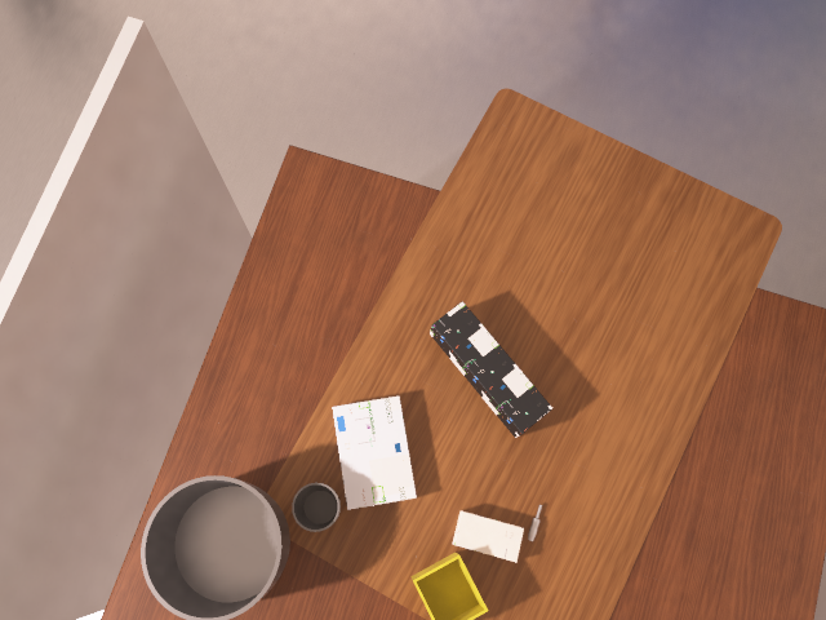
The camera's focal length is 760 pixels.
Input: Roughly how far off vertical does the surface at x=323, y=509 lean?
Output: 90°.
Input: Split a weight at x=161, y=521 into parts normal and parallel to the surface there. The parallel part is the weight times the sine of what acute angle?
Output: 89°.
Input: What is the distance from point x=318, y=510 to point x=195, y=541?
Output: 15.1 centimeters.
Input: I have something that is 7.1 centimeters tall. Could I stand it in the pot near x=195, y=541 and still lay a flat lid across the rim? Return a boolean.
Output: True
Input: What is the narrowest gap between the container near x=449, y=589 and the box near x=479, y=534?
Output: 0.8 centimeters.
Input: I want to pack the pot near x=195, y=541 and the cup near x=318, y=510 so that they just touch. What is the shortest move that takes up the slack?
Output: 1.3 centimeters.
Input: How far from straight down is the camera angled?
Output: 15°.
